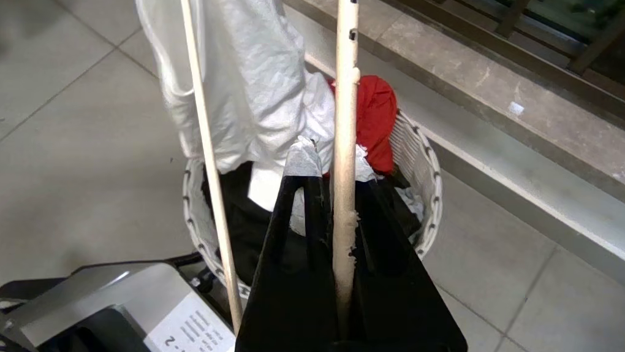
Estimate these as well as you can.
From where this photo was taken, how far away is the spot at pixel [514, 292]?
About 74.4 centimeters.
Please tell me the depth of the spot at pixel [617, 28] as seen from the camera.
About 55.6 centimeters.
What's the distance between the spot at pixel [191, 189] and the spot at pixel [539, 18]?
About 60.9 centimeters.
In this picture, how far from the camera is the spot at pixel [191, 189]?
About 57.6 centimeters.
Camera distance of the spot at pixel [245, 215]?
About 52.9 centimeters.
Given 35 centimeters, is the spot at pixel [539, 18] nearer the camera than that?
Nope.
